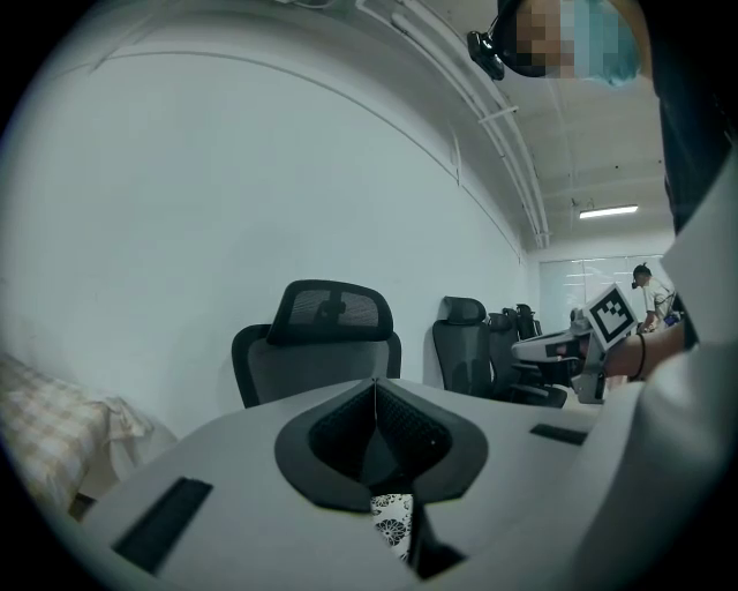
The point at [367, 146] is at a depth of 0.689 metres.
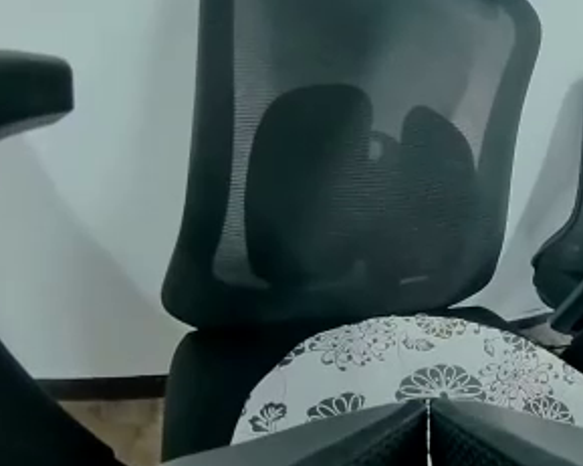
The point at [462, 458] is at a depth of 0.069 metres.
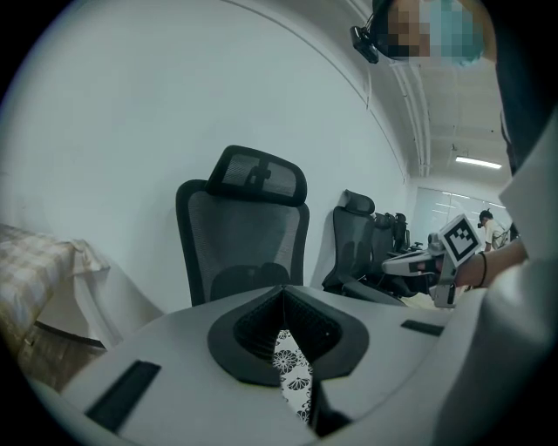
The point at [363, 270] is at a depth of 0.958 metres.
